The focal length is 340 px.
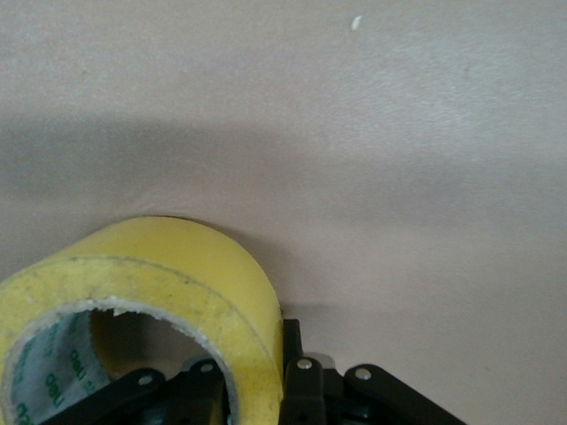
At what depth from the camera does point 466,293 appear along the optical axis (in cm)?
15.9

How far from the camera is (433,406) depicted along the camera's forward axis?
0.09 metres

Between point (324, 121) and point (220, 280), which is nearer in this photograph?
point (220, 280)

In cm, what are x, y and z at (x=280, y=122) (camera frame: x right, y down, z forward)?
(-0.2, -3.6, 13.6)

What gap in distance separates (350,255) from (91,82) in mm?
125

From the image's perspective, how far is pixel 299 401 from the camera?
91 mm

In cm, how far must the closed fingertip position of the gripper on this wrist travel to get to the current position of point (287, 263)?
4.2

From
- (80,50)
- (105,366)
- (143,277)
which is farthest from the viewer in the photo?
(105,366)

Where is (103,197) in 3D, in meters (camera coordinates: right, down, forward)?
(-0.075, -0.007, 0.140)

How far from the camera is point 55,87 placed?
0.421 ft

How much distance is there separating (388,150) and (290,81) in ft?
0.16

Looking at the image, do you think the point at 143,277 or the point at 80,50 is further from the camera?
the point at 80,50

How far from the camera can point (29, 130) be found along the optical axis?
13.2 centimetres

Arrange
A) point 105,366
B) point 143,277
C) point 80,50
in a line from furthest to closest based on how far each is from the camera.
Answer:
1. point 105,366
2. point 80,50
3. point 143,277

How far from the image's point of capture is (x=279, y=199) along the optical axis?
144mm

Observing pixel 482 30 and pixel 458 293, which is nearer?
pixel 482 30

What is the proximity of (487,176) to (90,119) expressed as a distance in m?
0.16

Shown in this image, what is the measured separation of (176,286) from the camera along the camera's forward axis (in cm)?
9.7

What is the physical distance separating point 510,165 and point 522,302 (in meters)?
0.07

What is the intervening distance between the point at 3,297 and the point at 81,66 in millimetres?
85

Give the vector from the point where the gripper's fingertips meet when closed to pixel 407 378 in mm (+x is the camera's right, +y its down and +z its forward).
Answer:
(72, 22, 6)

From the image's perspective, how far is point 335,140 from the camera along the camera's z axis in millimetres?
139

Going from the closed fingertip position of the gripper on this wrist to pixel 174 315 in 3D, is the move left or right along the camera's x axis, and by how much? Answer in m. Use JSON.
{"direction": "left", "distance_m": 0.021}

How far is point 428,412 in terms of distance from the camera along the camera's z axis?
9.2cm

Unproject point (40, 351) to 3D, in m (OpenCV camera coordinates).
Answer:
(-0.083, 0.047, 0.115)

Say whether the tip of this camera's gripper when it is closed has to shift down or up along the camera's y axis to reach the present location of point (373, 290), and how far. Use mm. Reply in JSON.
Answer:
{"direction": "up", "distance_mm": 25}

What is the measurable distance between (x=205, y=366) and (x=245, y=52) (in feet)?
0.38
